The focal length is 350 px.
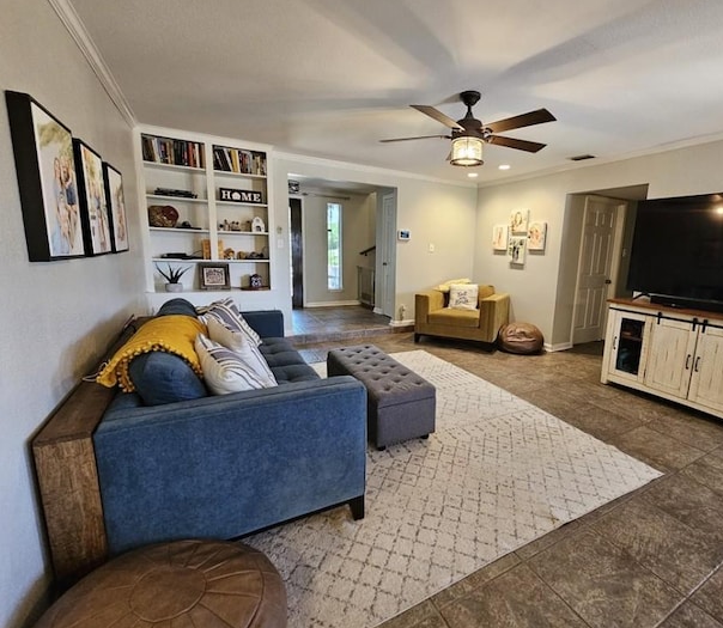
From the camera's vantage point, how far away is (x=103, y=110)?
224cm

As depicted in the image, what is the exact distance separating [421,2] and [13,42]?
4.98 feet

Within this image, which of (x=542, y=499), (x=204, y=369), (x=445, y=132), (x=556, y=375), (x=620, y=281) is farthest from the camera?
(x=620, y=281)

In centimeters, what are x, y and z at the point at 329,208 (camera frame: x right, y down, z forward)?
(-63, -210, 699)

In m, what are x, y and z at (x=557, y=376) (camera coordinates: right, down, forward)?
(2.05, 0.65, 3.68)

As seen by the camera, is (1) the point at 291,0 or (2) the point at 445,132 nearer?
(1) the point at 291,0

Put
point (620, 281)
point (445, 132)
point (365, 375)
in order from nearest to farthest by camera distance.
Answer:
point (365, 375) < point (445, 132) < point (620, 281)

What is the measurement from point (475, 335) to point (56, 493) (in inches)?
162

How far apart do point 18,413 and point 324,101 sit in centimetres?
248

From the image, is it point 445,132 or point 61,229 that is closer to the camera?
point 61,229

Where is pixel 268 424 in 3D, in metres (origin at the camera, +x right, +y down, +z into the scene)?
(-0.36, 0.43, 1.38)

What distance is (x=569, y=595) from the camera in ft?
4.43

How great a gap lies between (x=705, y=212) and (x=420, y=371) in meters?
2.75

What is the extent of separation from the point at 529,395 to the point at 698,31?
2.58 metres

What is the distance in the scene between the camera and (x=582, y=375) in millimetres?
3717

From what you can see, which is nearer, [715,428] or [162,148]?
[715,428]

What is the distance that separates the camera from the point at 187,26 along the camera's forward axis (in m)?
1.73

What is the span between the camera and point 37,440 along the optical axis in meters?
1.09

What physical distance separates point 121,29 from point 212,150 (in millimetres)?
1946

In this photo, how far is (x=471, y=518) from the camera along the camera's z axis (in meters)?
1.74

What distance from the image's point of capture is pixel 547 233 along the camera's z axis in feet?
14.8

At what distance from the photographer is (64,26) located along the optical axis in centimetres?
162

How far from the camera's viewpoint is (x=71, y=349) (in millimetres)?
1476
